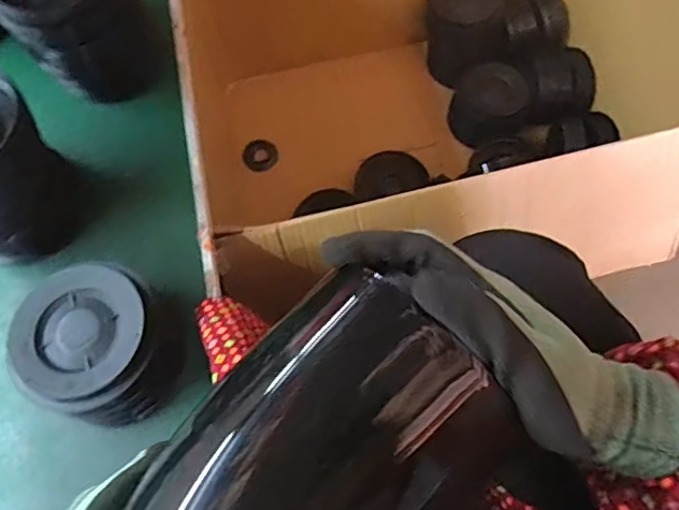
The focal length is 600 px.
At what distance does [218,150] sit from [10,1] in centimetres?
48.9

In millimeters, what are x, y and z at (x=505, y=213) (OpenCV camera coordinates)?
(187, -48, 677)

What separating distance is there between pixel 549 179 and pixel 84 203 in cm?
50.4

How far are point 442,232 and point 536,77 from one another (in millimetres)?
451

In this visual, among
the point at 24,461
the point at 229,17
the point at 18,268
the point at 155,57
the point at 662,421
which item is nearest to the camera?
the point at 662,421

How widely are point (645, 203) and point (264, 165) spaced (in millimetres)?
613

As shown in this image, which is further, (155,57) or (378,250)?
(155,57)

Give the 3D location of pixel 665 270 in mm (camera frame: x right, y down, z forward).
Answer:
(722, 33, 1329)

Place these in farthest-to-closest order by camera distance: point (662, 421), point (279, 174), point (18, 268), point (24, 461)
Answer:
1. point (279, 174)
2. point (18, 268)
3. point (24, 461)
4. point (662, 421)

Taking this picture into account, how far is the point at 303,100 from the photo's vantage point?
1.071 meters

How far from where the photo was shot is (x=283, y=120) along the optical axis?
1069 mm

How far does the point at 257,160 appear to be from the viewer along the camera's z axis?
3.464 ft

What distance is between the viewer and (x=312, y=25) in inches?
40.94

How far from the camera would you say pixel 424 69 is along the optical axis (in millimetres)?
1073

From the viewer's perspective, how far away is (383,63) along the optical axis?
106.6 cm

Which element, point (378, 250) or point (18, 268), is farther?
point (18, 268)

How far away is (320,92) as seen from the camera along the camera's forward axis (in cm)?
107.4

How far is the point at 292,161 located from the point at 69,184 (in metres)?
0.507

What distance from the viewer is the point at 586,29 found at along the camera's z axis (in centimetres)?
95.8

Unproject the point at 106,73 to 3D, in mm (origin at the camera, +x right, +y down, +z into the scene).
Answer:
(-249, -195, 640)

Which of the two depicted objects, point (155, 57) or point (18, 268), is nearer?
point (18, 268)

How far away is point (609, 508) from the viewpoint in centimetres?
31.5

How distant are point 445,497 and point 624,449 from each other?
0.703ft
